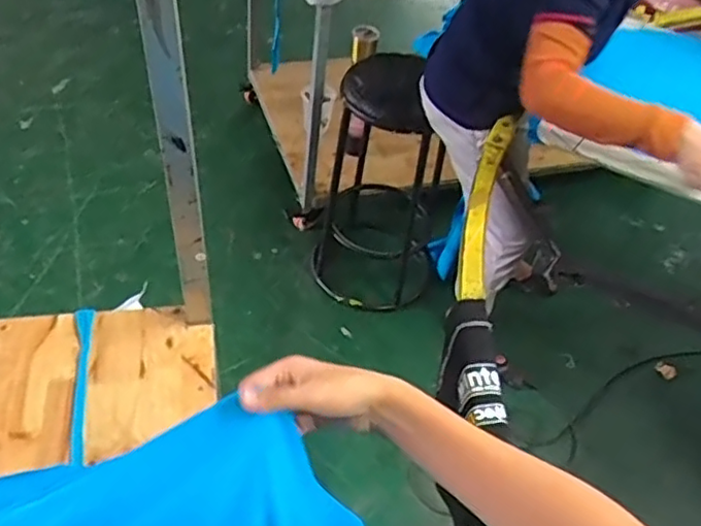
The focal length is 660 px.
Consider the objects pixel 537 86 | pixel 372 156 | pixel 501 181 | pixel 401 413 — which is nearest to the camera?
pixel 401 413

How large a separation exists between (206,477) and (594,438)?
5.395 ft

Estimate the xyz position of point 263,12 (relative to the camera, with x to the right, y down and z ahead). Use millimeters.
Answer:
(-307, -880, 2308)

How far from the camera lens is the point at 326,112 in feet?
6.881

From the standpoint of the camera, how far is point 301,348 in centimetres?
185.8

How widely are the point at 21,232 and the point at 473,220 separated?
1497 millimetres

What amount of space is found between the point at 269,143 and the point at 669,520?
1677 mm

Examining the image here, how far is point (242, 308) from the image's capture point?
6.003ft

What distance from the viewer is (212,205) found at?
91.16 inches

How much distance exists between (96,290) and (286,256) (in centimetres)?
55.3

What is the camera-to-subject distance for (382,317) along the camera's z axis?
1.904 m

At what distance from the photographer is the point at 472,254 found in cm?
111.5

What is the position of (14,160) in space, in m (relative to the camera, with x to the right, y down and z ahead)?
(-1.132, -0.346, 2.214)

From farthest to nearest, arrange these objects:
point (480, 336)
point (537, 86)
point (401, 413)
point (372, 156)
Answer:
point (372, 156)
point (537, 86)
point (480, 336)
point (401, 413)

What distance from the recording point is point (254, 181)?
2.308m

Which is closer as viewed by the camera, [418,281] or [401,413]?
[401,413]

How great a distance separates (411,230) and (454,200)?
15.3 centimetres

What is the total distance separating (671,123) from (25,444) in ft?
3.307

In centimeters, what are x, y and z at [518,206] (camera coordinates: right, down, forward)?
(37.2, -12.5, 145.7)

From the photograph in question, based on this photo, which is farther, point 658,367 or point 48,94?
point 48,94

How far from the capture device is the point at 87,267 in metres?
1.929

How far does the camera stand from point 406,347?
191.7cm

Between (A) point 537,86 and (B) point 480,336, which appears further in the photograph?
(A) point 537,86
